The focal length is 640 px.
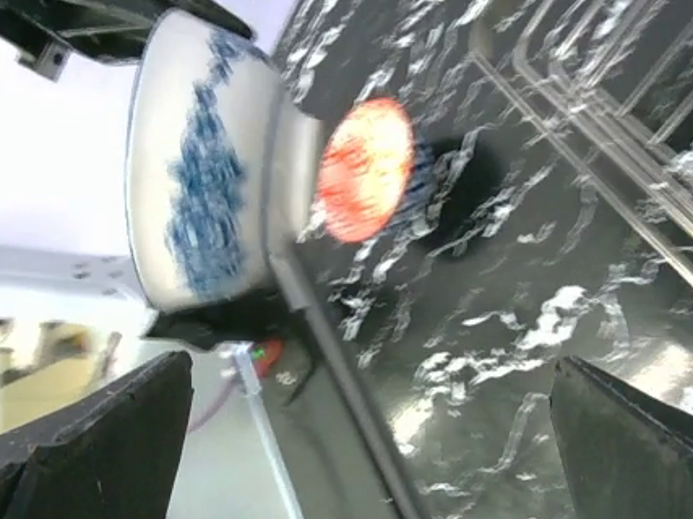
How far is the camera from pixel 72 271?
0.568 metres

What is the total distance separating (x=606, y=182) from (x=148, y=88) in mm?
299

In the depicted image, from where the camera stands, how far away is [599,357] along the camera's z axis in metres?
0.388

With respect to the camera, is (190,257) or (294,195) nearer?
(190,257)

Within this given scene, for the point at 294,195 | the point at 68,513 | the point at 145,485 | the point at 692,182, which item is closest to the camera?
the point at 68,513

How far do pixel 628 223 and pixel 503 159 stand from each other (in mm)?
119

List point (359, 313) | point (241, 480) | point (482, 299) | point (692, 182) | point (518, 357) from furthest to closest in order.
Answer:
point (241, 480)
point (359, 313)
point (482, 299)
point (518, 357)
point (692, 182)

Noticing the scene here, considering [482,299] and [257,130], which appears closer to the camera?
[257,130]

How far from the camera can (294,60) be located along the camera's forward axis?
2.495 feet

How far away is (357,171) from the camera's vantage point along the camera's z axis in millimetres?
572

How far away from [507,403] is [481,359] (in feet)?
0.129

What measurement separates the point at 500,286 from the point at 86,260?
370mm

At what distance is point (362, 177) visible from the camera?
569 millimetres

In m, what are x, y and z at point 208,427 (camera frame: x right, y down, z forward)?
(-0.172, 0.211, 0.796)

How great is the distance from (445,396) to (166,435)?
37.9 cm

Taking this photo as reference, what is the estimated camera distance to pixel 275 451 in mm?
663

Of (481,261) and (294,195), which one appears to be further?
(481,261)

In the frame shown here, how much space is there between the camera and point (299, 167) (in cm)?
24.8

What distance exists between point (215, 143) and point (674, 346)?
0.921 feet

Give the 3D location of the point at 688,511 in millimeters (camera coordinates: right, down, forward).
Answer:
(45, 33, 80)

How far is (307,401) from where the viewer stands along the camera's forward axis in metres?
0.630

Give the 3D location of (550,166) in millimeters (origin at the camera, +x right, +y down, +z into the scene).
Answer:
(143, -65, 440)

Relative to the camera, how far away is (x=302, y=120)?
253 millimetres
